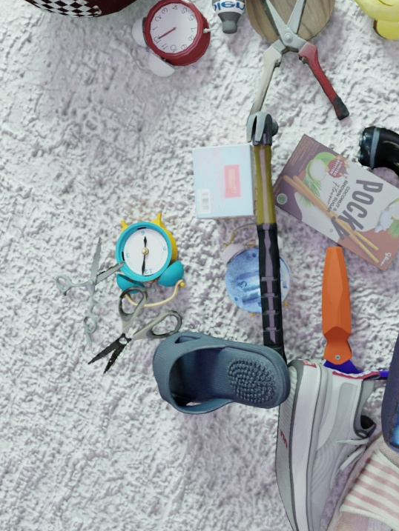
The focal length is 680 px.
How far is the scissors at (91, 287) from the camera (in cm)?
97.7
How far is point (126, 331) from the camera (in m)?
0.960
